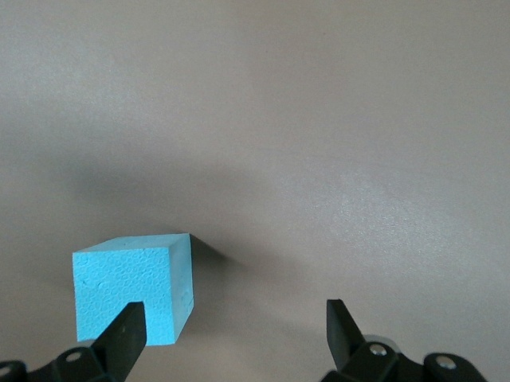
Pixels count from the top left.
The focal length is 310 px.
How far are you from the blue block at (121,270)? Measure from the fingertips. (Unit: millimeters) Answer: 74 mm
